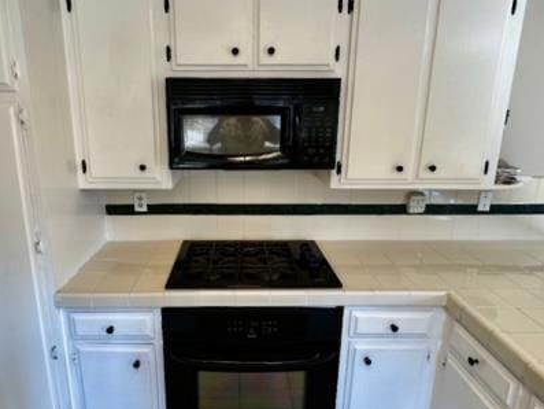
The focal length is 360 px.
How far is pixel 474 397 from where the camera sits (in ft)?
4.79

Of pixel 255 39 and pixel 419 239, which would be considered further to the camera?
pixel 419 239

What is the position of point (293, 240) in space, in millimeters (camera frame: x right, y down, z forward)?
(113, 210, 2133)

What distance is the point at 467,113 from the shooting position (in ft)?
5.84

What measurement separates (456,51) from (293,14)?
0.76 metres

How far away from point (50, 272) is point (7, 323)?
29 centimetres

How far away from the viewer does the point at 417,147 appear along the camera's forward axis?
1.81 meters

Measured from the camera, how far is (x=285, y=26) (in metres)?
1.60

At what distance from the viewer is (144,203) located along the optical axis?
2020mm

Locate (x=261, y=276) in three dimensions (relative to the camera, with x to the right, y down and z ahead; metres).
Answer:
(-0.06, 0.33, 1.67)

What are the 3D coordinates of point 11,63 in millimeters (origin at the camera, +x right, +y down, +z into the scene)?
(-948, -510, 1203)

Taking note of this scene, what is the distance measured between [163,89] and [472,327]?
161cm

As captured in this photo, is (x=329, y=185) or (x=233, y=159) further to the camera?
(x=329, y=185)

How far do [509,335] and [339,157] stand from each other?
959mm

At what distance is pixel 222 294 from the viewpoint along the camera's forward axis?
4.99 ft

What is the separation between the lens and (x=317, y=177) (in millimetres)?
2076

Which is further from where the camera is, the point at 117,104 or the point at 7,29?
the point at 117,104

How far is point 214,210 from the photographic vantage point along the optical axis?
2.09 meters

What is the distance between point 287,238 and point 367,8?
4.05ft

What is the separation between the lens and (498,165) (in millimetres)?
2084

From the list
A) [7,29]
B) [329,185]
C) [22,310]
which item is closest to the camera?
[7,29]

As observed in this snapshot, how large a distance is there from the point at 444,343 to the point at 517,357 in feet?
1.54

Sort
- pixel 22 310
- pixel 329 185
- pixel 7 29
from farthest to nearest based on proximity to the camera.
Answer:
pixel 329 185
pixel 22 310
pixel 7 29
